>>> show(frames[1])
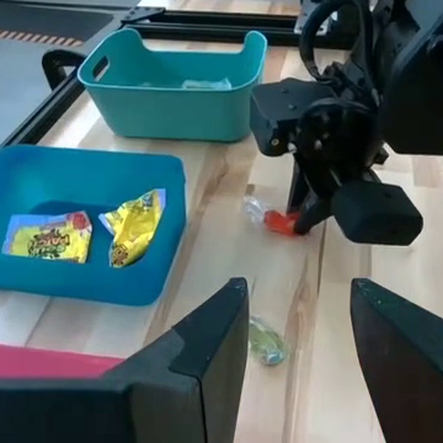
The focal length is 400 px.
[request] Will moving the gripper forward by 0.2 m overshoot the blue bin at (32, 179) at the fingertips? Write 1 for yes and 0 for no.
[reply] 0
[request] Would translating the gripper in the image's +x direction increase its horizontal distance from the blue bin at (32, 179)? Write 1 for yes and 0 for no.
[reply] 1
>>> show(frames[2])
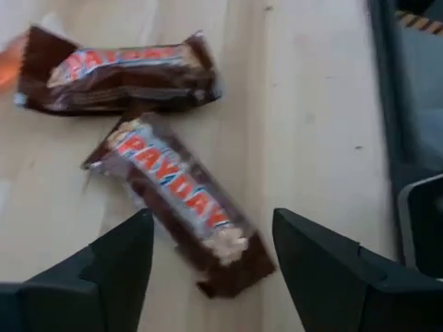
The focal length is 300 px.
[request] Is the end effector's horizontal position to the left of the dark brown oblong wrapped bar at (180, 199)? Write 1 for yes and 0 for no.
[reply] 0
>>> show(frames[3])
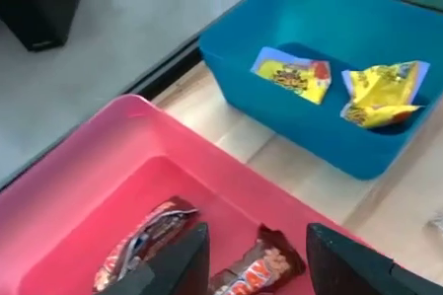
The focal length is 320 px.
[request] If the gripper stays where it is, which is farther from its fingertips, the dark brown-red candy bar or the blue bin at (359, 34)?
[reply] blue bin
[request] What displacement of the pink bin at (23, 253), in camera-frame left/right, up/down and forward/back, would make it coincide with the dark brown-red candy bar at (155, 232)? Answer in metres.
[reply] right 0.114; up 0.021; back 0.025
